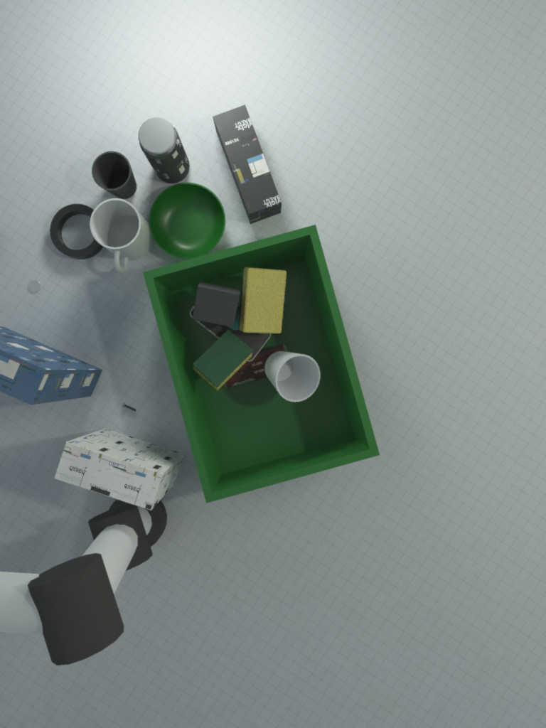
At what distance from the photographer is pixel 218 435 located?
1.100 meters

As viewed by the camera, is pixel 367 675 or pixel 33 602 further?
pixel 367 675

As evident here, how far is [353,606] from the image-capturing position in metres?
1.099

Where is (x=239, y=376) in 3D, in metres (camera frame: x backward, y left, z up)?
(-1.051, 0.063, -0.023)

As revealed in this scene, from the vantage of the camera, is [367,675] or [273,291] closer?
[273,291]

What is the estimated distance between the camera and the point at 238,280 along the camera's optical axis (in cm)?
110.4

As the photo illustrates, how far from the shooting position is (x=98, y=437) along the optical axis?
3.283ft

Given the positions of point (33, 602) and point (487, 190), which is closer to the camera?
point (33, 602)

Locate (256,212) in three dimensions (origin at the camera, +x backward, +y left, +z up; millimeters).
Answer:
(-1041, 31, 282)

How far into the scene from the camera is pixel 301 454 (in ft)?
3.511

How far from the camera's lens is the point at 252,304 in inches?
37.83

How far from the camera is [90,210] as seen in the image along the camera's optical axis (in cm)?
108.4

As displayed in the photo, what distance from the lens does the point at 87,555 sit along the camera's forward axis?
27.48 inches

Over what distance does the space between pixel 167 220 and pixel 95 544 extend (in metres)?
0.617

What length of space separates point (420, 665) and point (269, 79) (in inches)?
46.96

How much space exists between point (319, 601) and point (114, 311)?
0.699 m

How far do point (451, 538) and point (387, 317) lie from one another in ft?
1.486
